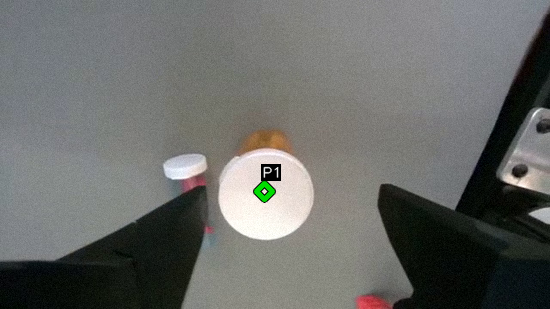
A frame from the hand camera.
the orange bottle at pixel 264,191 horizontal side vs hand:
left
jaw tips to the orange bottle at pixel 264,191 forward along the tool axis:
2.1 cm
